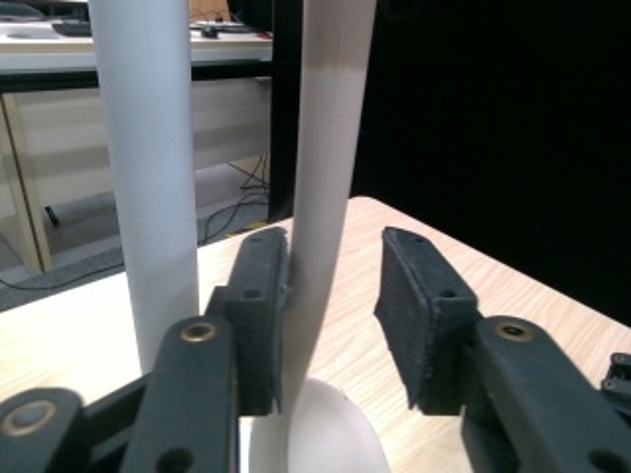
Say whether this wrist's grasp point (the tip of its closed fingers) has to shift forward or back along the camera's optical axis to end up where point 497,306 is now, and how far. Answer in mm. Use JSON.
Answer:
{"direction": "forward", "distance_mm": 392}

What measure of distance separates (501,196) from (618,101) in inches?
11.62

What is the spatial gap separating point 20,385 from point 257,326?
357mm

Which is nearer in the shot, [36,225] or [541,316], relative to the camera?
[541,316]

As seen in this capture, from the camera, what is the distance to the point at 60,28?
1.133 meters

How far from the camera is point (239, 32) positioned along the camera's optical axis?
1.515 m

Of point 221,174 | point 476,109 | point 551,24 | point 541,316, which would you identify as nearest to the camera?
point 541,316

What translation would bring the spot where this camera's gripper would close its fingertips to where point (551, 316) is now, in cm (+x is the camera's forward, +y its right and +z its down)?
(38.9, 26.6, 8.4)

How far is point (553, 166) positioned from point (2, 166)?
1.408m

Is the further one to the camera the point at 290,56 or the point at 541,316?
the point at 290,56

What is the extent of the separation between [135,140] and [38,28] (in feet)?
4.593

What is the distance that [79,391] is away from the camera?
1.093ft

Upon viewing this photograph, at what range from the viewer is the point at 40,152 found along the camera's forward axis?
1205 mm

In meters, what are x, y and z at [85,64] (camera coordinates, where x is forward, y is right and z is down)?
(0.949, -0.527, -0.396)

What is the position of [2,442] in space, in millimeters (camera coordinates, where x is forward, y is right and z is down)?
(48, -37, 24)

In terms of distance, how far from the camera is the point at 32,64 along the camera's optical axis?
2.859 ft

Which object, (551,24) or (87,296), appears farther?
(551,24)

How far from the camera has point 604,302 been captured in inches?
38.15

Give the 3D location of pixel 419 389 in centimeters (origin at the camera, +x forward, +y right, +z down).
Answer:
(8.4, 2.0, 3.0)

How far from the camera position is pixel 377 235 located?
2.004ft

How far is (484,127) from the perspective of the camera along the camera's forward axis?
103.7 cm

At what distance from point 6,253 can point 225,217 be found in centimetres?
82.9

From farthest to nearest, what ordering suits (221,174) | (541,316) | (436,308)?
(221,174) > (541,316) > (436,308)

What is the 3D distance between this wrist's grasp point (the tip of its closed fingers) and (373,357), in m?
0.320

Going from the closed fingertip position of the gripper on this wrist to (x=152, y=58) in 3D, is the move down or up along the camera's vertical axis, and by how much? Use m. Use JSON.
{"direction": "up", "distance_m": 0.043}

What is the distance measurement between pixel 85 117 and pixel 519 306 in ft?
4.197

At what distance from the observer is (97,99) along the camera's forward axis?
1264mm
